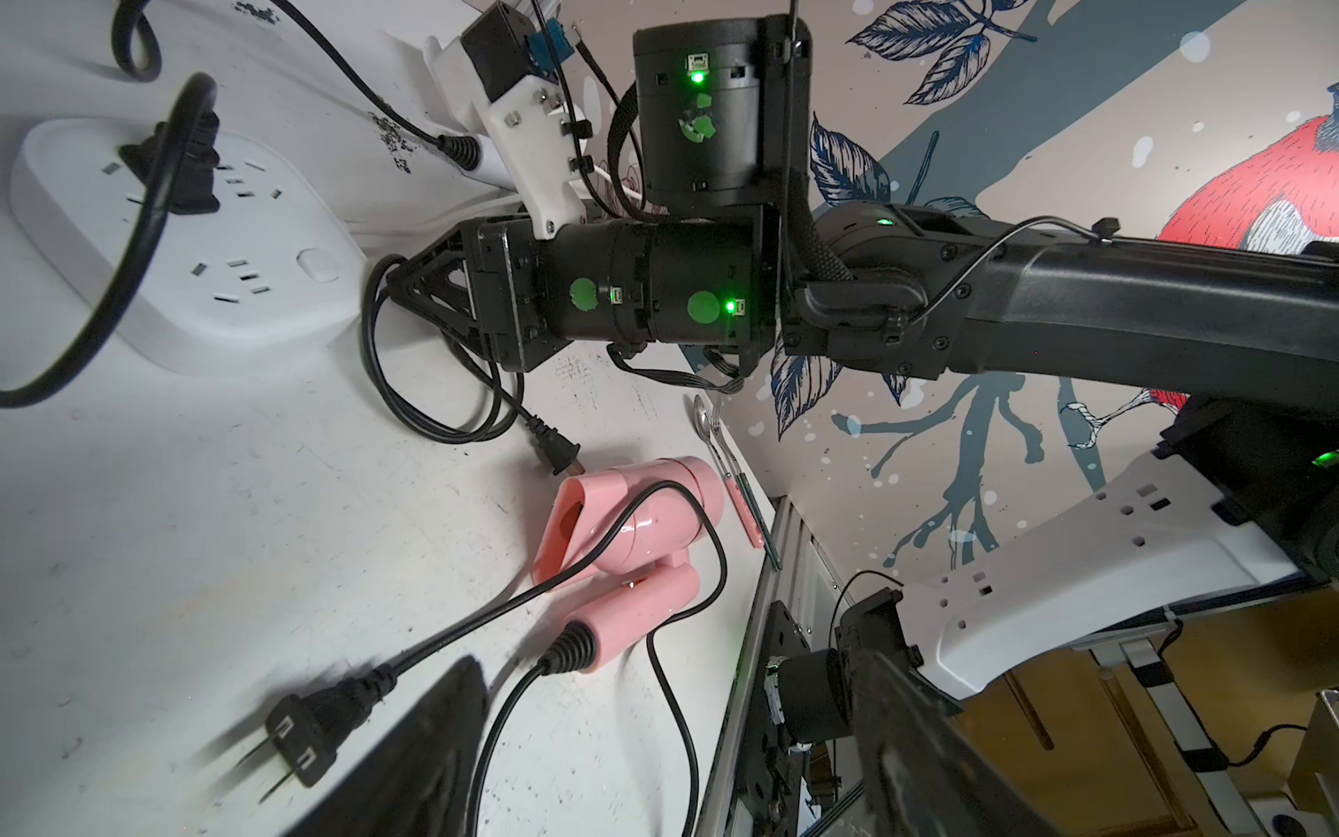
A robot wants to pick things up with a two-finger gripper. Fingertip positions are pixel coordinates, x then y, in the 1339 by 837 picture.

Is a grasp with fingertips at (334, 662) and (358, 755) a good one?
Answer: Yes

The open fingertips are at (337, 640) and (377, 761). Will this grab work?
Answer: Yes

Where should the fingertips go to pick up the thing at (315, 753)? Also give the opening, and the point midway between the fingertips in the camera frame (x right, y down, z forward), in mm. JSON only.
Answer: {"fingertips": [[306, 632], [356, 818]], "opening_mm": 66, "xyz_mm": [-127, 111, 177]}

